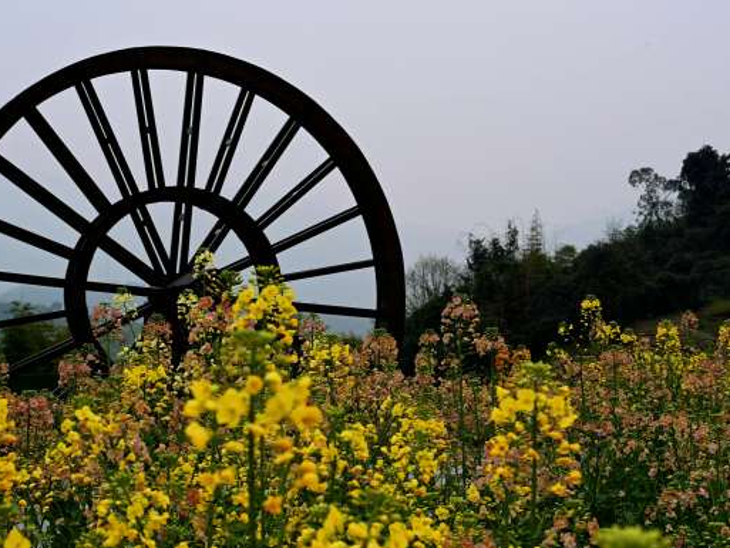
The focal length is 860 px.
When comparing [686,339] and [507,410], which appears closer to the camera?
[507,410]

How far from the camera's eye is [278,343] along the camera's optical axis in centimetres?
253

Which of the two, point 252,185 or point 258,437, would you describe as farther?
point 252,185

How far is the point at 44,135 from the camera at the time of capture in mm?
8525

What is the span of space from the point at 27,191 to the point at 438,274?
4117 cm

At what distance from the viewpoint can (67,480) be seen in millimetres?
4323

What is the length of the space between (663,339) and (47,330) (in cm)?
2418

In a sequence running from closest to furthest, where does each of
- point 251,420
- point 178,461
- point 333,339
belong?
point 251,420 → point 178,461 → point 333,339

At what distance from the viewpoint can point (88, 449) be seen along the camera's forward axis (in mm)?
3591

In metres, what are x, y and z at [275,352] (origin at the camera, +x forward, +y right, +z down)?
(2.68, -0.28, 0.24)

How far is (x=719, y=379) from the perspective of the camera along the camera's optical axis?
7.26 m

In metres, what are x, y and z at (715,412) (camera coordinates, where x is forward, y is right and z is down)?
(6.41, 2.62, 1.03)

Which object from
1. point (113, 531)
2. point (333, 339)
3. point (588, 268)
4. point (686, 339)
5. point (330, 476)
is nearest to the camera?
point (113, 531)

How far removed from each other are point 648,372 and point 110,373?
4.89 m

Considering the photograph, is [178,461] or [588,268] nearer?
[178,461]

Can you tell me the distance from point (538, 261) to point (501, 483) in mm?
24957

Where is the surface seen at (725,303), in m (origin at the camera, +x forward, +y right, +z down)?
(26.28, 11.03, 0.92)

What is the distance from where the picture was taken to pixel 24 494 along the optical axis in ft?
15.5

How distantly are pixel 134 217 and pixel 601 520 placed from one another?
5451 millimetres

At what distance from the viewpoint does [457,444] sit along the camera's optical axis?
6083 mm

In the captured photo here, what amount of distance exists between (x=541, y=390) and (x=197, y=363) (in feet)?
5.83

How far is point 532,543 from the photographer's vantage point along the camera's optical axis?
3611 mm

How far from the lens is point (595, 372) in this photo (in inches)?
285
